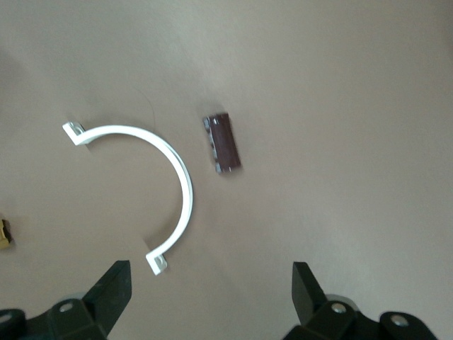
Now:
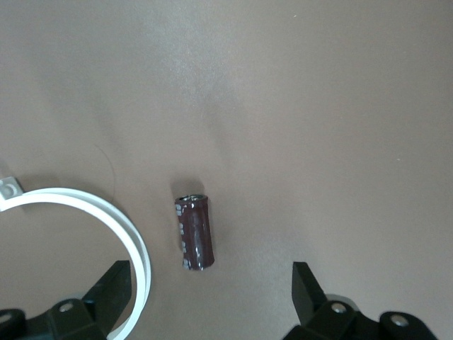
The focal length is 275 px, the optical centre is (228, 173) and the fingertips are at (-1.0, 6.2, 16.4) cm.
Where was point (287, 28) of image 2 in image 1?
out of view
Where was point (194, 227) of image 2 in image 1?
[220, 136]
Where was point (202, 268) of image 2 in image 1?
[231, 168]
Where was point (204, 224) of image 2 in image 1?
[228, 134]
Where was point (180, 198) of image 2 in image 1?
[207, 116]
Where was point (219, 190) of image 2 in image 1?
[237, 111]
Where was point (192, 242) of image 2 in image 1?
[220, 149]
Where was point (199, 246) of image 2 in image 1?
[227, 150]
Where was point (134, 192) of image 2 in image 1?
[170, 121]
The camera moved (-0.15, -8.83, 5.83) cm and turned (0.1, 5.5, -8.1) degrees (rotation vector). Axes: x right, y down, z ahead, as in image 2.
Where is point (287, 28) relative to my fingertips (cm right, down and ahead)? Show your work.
In image 1: out of view, so can't triangulate
Estimated depth ≈ 24.2 cm
Right of the camera = (x - centre x) · depth / focal length = (287 - 228) · 24.2 / 275 = 5.2 cm
Down from the camera = (y - centre y) · depth / focal length = (28 - 173) · 24.2 / 275 = -12.8 cm
From the fingertips = (right, down, depth) - fingertips = (5.2, -12.8, 24.2) - (-1.0, 6.2, 16.4) = (6.2, -19.0, 7.8) cm
Is that point where the fingertips would close? no
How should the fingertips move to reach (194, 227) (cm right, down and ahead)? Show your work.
In image 1: (220, 136)
Lens distortion: small
With the camera's turn undone = (220, 136) rotated by (-0.1, -5.5, 8.1) degrees = (199, 134)
Shift in y = 134 - 227 = -93 px
Pixels from centre = 134 - 173 = -39 px
Depth = (focal length · move down - pixels from centre · move ahead) / shift = (275 · (-8.83) - (-39) · 5.83) / (-93) = (-2428.25 - (-227.37)) / (-93) = -2200.88 / (-93) = 23.7 cm
Right of the camera = (x - centre x) · depth / focal length = (194 - 228) · 23.7 / 275 = -2.9 cm
Down from the camera = (y - centre y) · depth / focal length = (227 - 173) · 23.7 / 275 = 4.7 cm
From the fingertips = (right, down, depth) - fingertips = (-2.9, 4.7, 23.7) - (-1.0, 6.2, 16.4) = (-1.9, -1.5, 7.3) cm
Is that point where the fingertips would close? no
